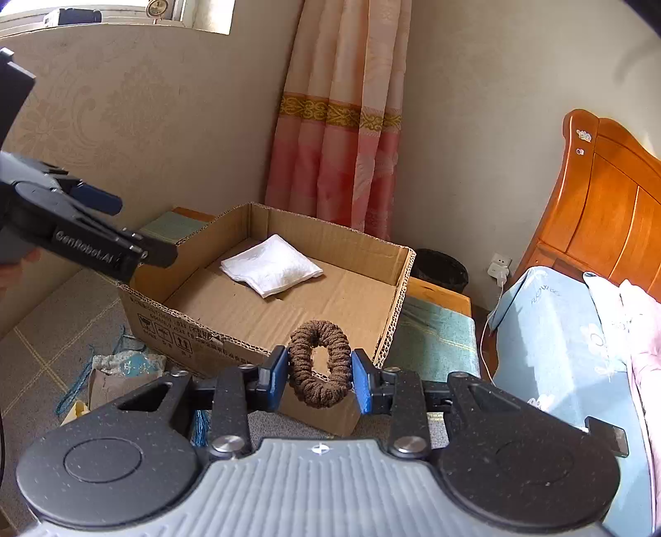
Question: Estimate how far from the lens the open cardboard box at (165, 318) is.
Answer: 23.7 cm

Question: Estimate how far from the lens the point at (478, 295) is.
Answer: 123.6 cm

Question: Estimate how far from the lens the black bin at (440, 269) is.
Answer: 116.7 cm

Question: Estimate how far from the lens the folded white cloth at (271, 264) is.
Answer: 38.8 cm

